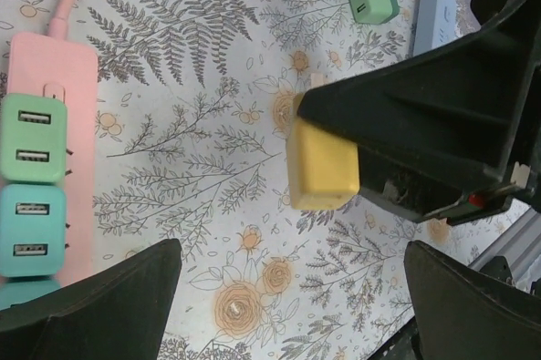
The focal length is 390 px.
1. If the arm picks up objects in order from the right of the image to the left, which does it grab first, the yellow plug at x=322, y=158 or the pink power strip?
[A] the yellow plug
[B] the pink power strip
A
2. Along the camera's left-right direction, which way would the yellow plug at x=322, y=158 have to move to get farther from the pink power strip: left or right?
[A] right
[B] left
A
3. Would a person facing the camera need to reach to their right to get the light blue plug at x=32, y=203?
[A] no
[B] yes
B
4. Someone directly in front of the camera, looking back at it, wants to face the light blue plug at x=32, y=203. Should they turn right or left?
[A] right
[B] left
A
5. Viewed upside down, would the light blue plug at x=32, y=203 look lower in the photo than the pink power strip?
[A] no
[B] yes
A
